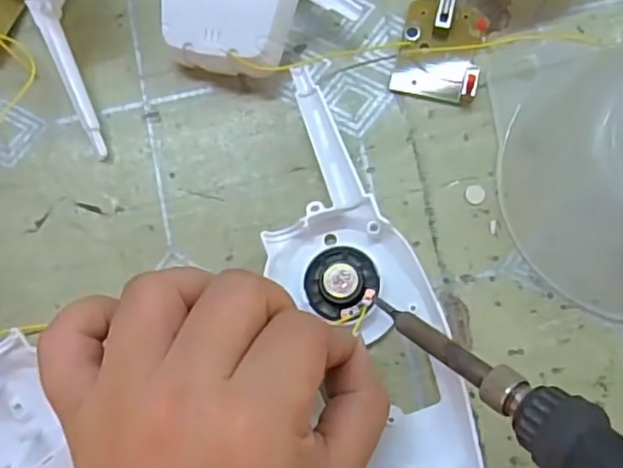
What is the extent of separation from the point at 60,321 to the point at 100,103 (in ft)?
0.370

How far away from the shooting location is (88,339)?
7.20 inches

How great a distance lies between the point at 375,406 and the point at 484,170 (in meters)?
0.104

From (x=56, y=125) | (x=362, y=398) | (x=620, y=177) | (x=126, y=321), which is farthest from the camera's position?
(x=56, y=125)

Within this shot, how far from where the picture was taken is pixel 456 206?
0.243 metres

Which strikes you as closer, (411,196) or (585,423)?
(585,423)

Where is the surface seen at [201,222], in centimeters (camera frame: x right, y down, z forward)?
(-4.4, -0.5, 25.1)

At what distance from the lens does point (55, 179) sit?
10.31 inches

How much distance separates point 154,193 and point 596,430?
0.598ft

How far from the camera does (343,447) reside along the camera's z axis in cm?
18.6

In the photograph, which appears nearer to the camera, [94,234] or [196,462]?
[196,462]

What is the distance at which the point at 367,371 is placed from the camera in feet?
0.674

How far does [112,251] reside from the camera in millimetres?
253

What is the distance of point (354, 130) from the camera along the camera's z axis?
0.253 m

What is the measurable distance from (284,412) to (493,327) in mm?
107

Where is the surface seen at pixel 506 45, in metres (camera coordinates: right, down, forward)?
(0.080, -0.077, 0.253)

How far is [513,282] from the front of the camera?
0.236 metres

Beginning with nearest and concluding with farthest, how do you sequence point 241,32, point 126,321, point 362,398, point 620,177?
point 126,321 → point 362,398 → point 620,177 → point 241,32

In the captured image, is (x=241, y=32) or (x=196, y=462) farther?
(x=241, y=32)

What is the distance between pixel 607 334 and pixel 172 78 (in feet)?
0.661

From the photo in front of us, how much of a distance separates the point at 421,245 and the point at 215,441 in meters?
0.120

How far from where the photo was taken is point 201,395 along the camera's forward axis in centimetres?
16.1

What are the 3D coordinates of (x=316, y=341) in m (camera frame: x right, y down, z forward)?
(0.002, 0.031, 0.177)
